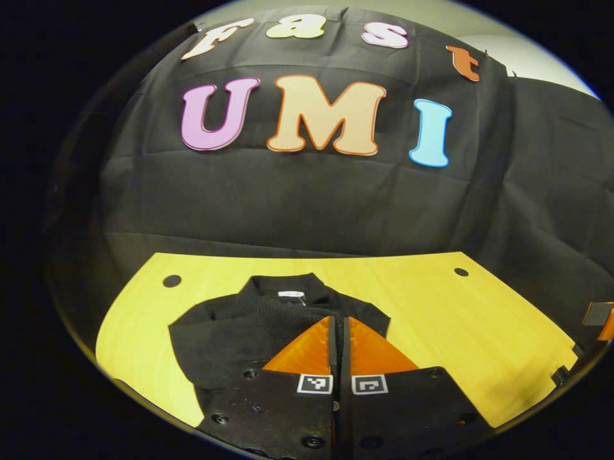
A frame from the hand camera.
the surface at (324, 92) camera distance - 477 millimeters
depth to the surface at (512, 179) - 557 millimeters
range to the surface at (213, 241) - 618 millimeters
